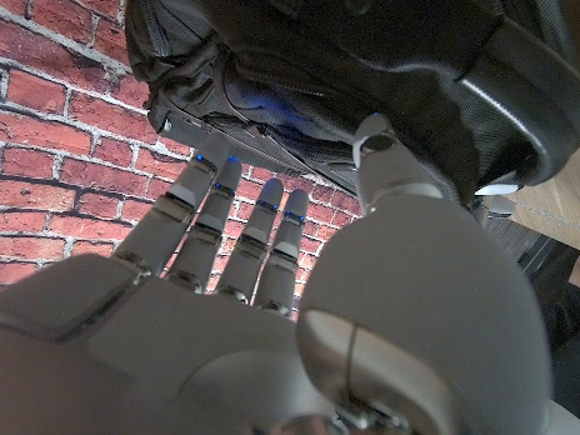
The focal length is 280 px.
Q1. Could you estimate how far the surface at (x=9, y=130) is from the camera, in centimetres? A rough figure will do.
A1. ~49 cm.

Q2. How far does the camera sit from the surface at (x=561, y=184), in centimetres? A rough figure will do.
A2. ~41 cm.

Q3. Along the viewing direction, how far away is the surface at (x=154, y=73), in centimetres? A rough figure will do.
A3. ~30 cm.

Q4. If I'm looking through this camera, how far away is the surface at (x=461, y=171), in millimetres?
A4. ~214 mm.

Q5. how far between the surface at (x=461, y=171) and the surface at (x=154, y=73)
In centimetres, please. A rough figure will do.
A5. ~31 cm.

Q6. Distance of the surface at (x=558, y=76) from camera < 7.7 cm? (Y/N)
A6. N.

